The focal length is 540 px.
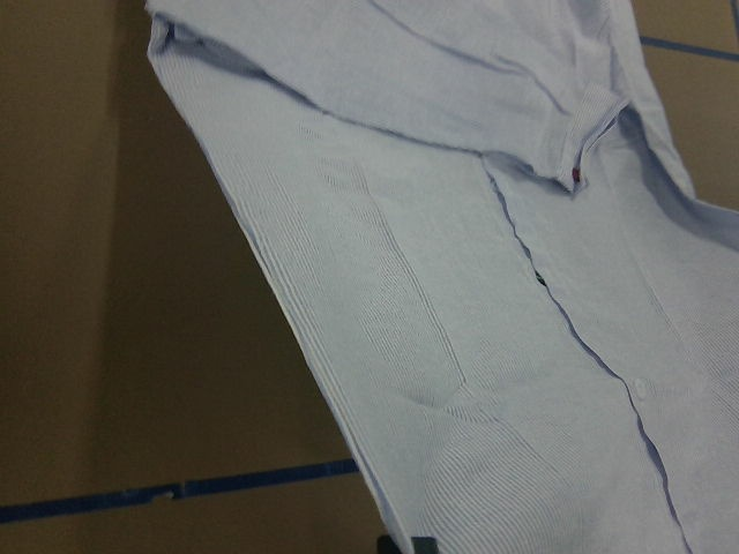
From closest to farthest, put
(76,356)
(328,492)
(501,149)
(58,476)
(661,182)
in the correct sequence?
(58,476) < (76,356) < (328,492) < (501,149) < (661,182)

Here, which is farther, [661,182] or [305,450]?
[661,182]

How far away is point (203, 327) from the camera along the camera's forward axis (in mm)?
358

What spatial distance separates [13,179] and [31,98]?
0.056 meters

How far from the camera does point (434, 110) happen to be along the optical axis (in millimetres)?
386

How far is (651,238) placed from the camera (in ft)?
1.497

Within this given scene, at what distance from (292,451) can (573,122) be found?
336 mm

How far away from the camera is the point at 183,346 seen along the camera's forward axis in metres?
0.352

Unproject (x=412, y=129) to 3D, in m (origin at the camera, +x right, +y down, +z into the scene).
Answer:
(0.030, -0.105, 0.376)

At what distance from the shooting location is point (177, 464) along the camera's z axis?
1.077ft

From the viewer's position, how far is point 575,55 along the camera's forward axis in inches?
18.13

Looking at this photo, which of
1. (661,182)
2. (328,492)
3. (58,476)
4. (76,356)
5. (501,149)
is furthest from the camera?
(661,182)

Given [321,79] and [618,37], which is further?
[618,37]

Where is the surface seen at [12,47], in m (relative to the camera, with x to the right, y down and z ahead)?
(-0.228, -0.148, 0.340)

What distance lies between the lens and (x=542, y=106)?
1.404ft

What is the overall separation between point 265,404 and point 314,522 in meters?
0.082

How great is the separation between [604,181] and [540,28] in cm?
14.0

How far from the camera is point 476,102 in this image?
1.327 ft

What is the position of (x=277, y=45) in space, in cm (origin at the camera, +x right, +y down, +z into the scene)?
(-5.8, -14.8, 33.8)

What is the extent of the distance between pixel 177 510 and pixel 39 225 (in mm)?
194

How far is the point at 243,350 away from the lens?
36.1 centimetres

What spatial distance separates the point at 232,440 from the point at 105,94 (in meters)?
0.246

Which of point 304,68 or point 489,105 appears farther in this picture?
point 489,105
